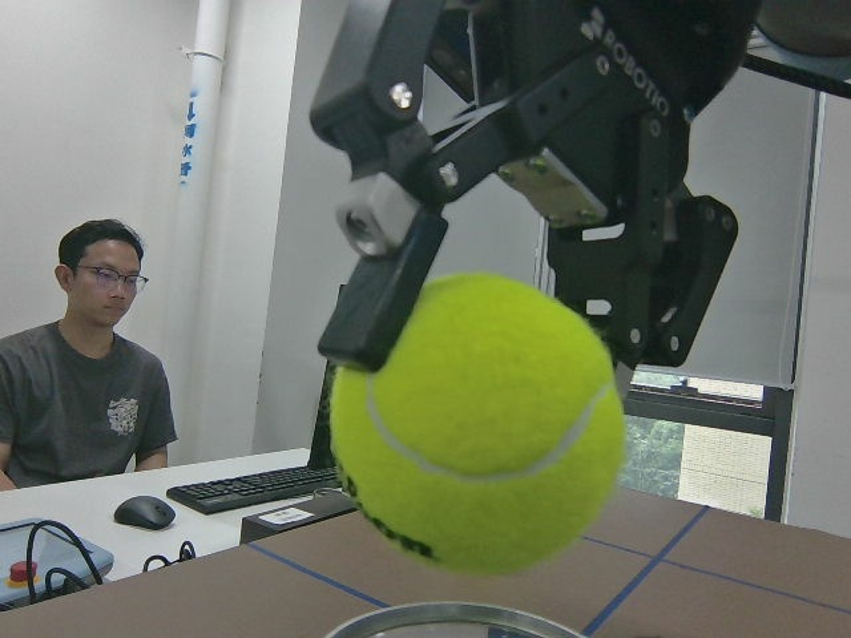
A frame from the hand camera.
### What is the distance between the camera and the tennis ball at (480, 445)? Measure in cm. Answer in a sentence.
The tennis ball at (480, 445) lies at roughly 13.0 centimetres from the camera.

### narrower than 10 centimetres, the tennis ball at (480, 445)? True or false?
true

